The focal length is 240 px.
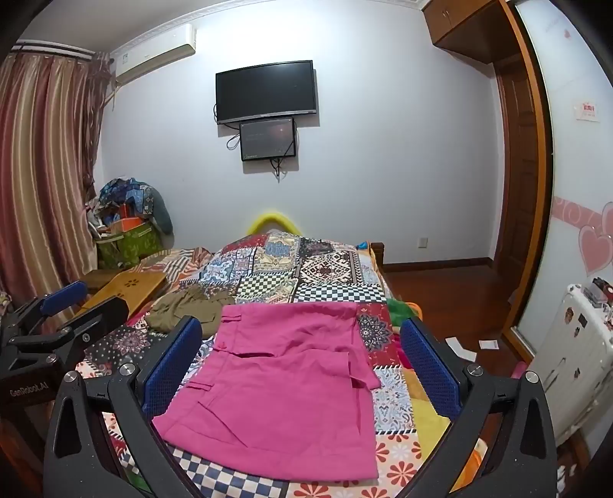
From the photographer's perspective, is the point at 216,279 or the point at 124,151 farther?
the point at 124,151

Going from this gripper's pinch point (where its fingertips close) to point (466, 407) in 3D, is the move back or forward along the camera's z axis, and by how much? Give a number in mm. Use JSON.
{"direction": "back", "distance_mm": 83}

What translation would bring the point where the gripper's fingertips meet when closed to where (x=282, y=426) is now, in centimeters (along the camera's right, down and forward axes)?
(-2.3, 19.4, 12.4)

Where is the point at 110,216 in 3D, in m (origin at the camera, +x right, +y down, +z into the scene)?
(-1.531, -0.304, 1.454)

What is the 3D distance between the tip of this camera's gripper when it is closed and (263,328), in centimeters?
39.8

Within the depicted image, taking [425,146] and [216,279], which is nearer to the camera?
[216,279]

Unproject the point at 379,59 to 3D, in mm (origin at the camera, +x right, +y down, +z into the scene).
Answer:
(613, -1490, 1277)

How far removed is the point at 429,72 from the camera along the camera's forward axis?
127.1 centimetres

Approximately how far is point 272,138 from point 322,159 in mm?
387

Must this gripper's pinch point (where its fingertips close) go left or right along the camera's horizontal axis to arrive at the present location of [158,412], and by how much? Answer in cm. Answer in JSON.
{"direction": "left", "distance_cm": 5.3}

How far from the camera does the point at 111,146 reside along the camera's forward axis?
60.53 inches

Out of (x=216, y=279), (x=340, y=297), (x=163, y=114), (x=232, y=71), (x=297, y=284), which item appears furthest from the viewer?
(x=163, y=114)

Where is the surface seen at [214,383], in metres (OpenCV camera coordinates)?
(-0.140, 0.213, 0.328)

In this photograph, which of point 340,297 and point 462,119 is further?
point 462,119

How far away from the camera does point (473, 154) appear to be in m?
1.495

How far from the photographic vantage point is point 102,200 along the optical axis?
1409 millimetres

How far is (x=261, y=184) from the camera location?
1694mm

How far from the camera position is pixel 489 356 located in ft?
2.895

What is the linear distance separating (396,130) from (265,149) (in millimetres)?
984

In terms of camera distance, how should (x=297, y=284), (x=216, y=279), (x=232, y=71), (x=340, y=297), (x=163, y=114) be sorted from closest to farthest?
(x=340, y=297)
(x=297, y=284)
(x=216, y=279)
(x=232, y=71)
(x=163, y=114)

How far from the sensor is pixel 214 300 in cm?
68.1

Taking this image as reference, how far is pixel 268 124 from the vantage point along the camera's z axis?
1.459m

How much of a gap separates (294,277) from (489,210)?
208.8 centimetres

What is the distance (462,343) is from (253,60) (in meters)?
2.359

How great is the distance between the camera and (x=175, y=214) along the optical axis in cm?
177.8

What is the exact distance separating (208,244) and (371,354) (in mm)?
1720

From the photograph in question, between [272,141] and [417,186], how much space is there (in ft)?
3.763
